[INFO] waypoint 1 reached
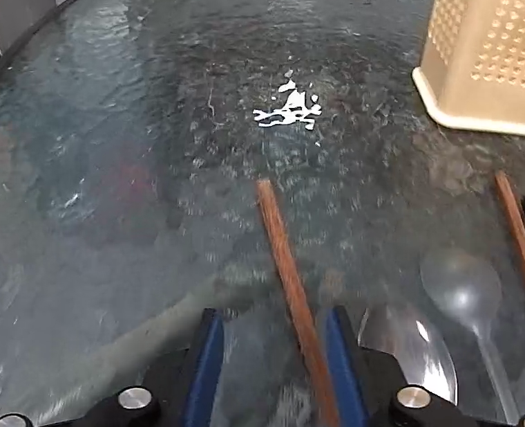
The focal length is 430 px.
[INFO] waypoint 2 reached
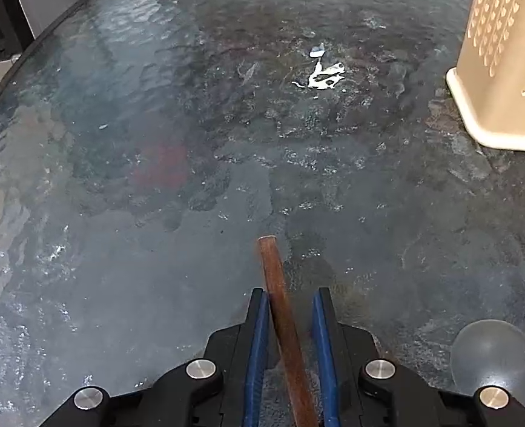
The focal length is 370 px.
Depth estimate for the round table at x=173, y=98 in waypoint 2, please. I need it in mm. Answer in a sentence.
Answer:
The round table at x=173, y=98 in waypoint 2 is at a depth of 196 millimetres.
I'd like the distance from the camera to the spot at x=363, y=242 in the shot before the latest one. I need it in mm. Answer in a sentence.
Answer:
Seen from the camera, the spot at x=363, y=242 in the shot before the latest one lies at a depth of 187 millimetres.
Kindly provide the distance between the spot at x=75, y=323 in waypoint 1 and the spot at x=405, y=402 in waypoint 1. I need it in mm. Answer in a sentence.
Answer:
Going straight from the spot at x=75, y=323 in waypoint 1 to the spot at x=405, y=402 in waypoint 1 covers 135 millimetres.
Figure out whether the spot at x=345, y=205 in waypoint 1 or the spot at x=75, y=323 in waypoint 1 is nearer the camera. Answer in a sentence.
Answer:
Weighing the spot at x=75, y=323 in waypoint 1 against the spot at x=345, y=205 in waypoint 1 for camera distance, the nearer is the spot at x=75, y=323 in waypoint 1.
